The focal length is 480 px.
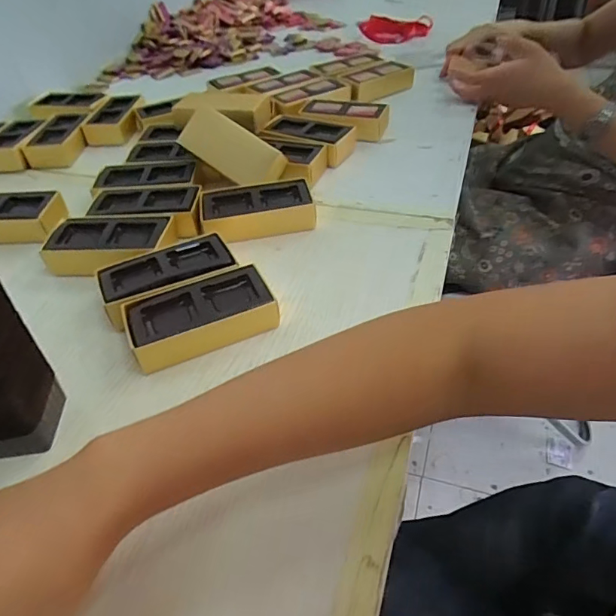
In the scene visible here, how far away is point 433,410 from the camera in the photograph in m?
0.267

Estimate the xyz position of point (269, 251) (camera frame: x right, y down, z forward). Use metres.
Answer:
(-0.038, -0.057, 0.482)

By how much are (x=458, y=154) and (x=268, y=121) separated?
249mm

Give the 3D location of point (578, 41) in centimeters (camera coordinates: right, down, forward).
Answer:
(45.7, -45.0, 81.1)

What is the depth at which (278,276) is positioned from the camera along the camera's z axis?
1.494 feet

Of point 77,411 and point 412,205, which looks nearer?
point 77,411

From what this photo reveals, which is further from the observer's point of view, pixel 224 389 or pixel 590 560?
pixel 590 560

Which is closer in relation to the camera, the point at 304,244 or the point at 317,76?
the point at 304,244

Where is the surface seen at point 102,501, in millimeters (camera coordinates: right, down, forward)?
(-90, 85, 211)

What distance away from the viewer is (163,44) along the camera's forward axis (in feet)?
3.230

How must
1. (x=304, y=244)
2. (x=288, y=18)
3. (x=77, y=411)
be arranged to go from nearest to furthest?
1. (x=77, y=411)
2. (x=304, y=244)
3. (x=288, y=18)

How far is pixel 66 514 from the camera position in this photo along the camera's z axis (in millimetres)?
205

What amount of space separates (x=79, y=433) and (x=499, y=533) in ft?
1.224

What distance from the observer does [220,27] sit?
3.560ft

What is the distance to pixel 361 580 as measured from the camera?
0.261m

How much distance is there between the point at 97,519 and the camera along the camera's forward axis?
0.683 feet

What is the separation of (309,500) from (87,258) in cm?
31.3

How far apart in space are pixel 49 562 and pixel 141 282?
0.247m

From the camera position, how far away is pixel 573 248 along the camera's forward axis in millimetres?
750

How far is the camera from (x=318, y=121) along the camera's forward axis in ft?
2.057

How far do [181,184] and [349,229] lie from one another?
19.1 centimetres

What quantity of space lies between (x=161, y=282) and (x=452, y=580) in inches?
13.65

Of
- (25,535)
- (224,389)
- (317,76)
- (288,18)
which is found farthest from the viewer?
(288,18)
